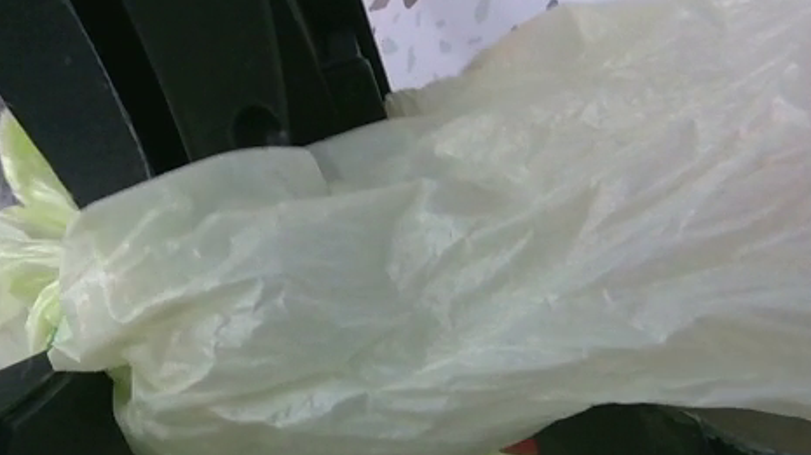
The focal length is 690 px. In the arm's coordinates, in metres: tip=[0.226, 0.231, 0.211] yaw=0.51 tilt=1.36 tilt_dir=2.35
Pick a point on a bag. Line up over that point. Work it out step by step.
Bag: at (436, 286)
Spot straight below the gripper: (739, 383)
Offset right in the image ≈ 0.051 m, after correcting for the viewing angle (in raw pixels, the point is left of the landing spot)
Offset up in the image ≈ -0.009 m, after correcting for the viewing angle (in raw pixels, the point is above the landing spot)
Image right, in the arm's axes = (cos(yaw), sin(yaw)) = (cos(0.51), sin(0.51)) = (0.873, 0.488)
Image up, in the arm's axes = (-sin(yaw), cos(yaw)) = (-0.488, 0.873)
Move = offset right × image right + offset up × image up = 0.051 × (0.873, 0.488) + (-0.009) × (-0.488, 0.873) = (0.049, 0.017) m
New position = tip + move = (0.226, 0.231) + (0.049, 0.017) = (0.275, 0.248) m
Length of the move = √(0.049² + 0.017²) = 0.052 m
Lined up already (within 0.02 m)? 0.052 ≥ 0.02, so no
